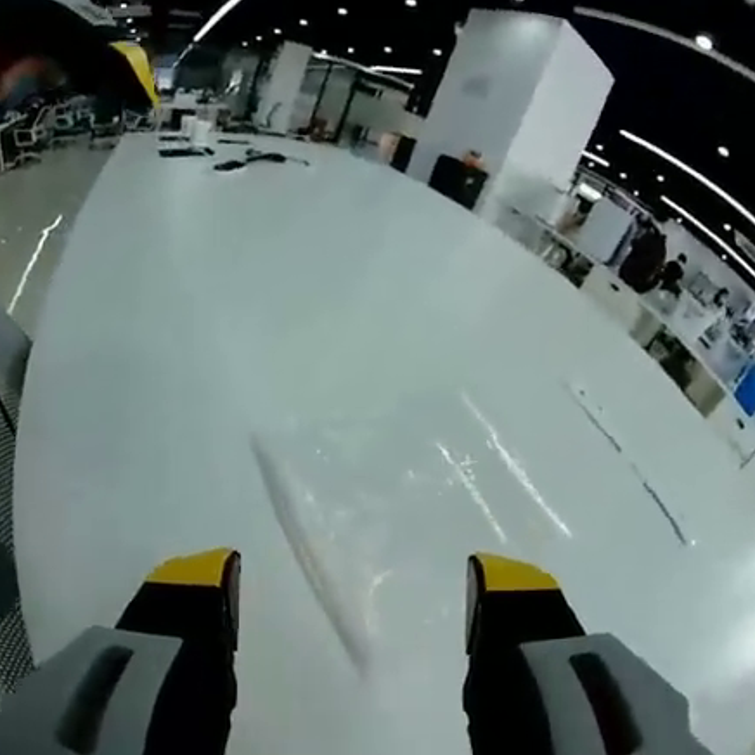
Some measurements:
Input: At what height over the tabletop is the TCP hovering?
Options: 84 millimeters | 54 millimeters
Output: 84 millimeters
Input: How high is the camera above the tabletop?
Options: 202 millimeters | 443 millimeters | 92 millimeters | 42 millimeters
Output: 202 millimeters
